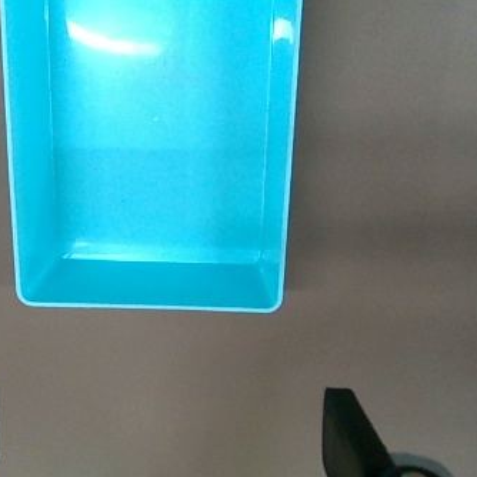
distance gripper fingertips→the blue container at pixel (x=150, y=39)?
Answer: 17.5in
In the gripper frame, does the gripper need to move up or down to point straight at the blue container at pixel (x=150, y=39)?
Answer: up
